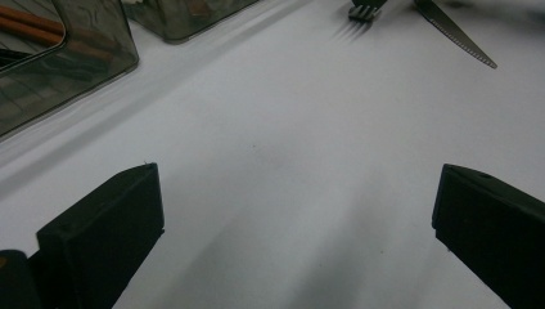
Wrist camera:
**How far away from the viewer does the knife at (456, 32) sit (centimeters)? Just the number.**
24.8

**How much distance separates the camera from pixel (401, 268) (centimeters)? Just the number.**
12.4

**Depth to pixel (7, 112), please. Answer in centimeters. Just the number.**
13.5

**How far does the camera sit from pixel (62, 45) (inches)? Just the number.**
5.4

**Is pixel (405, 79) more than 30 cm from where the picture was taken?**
No.

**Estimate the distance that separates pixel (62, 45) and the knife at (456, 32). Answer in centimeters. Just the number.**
29.7

